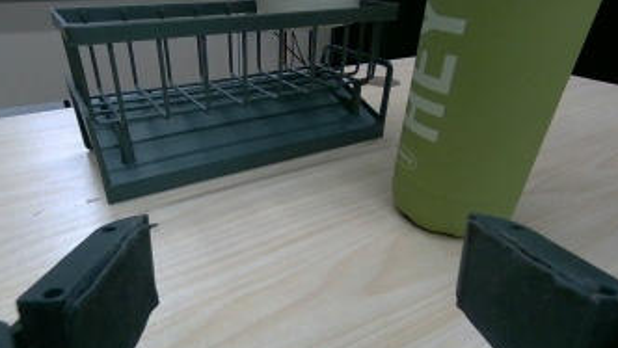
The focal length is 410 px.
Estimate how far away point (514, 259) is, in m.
0.077
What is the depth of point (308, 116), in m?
0.334
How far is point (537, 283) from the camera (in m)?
0.072
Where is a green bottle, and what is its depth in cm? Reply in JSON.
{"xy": [503, 30], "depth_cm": 16.5}
